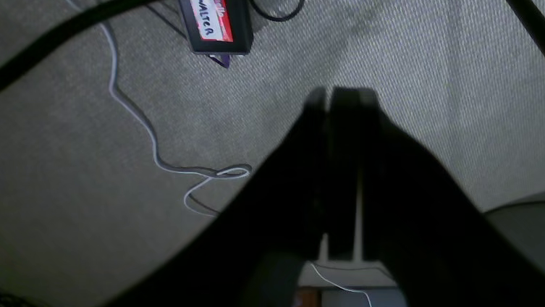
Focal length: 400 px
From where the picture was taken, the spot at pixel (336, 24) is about 0.670m away.
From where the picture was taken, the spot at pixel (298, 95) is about 0.792m away.
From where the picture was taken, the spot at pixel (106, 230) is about 1.198m away.
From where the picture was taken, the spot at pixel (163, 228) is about 1.170m away.
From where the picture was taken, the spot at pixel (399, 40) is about 0.676m away.
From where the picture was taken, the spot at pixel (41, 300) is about 1.546m away.
